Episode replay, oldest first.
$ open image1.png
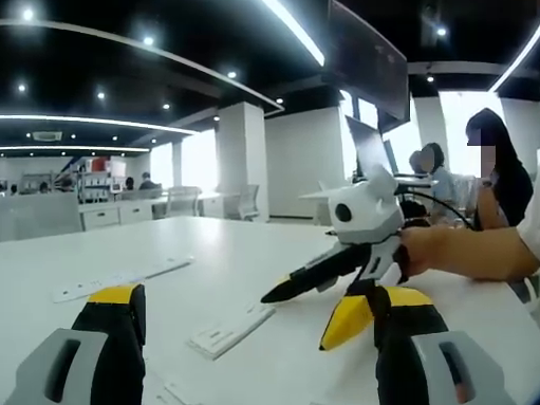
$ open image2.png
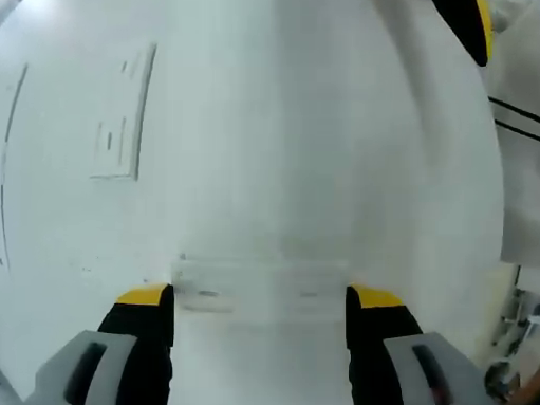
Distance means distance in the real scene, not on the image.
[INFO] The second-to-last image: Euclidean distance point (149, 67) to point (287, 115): 3.33 meters
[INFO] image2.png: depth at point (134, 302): 0.08 meters
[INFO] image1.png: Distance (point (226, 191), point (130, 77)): 2.85 meters
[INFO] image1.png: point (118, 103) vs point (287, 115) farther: Point (287, 115)
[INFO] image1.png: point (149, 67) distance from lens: 2.65 meters
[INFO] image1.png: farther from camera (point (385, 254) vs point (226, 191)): Point (226, 191)
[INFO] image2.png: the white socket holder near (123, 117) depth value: 0.12 meters
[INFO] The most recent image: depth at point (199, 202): 0.13 meters
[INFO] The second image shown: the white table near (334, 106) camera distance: 0.13 meters
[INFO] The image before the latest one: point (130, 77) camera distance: 2.75 meters
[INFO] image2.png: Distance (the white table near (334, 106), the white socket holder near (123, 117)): 0.14 meters
